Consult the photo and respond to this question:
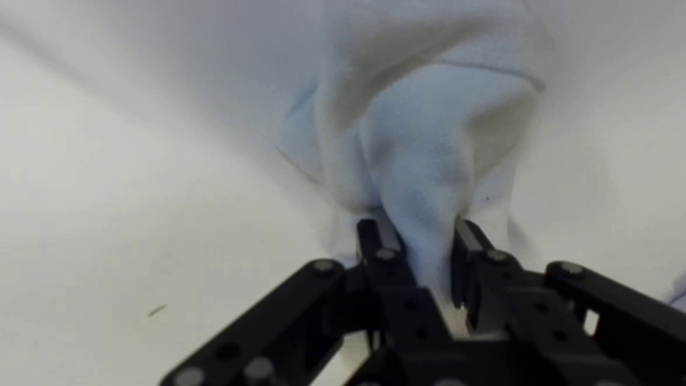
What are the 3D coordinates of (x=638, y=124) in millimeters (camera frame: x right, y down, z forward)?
(141, -33, 206)

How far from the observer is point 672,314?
0.11 meters

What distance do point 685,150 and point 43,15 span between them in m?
0.29

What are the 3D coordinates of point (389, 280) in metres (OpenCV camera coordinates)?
(0.013, 0.024, 0.117)

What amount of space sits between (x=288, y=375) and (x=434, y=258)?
0.06 metres

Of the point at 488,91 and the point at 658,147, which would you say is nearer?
the point at 488,91

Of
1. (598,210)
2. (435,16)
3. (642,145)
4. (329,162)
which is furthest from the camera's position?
(598,210)

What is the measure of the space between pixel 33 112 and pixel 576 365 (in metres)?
0.18

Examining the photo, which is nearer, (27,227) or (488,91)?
(488,91)

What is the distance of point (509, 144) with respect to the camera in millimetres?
161

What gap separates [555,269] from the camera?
4.93 inches

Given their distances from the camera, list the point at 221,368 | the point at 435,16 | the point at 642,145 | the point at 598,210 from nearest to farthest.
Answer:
the point at 221,368
the point at 435,16
the point at 642,145
the point at 598,210

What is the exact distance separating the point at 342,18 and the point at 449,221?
7.8cm

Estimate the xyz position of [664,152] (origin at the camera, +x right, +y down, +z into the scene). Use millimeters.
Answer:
(163, -20, 219)

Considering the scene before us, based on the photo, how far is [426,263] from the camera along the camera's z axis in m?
0.14

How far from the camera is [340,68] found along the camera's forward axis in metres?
0.14

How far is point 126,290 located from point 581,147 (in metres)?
0.23

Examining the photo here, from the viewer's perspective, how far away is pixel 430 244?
0.14m

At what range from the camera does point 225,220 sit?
0.649 ft

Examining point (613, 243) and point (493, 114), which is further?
point (613, 243)

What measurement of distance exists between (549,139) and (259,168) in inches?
5.33

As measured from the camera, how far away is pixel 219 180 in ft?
0.60

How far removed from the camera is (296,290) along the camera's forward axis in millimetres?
109
